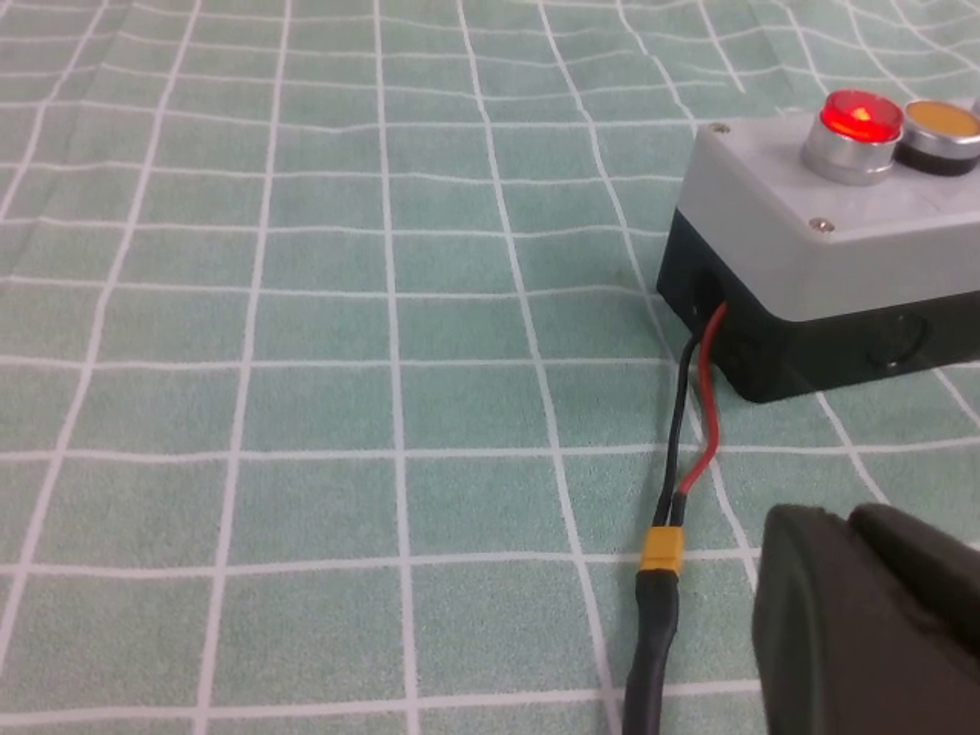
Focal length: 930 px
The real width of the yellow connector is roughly 1 cm.
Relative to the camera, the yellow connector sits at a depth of 27 cm.
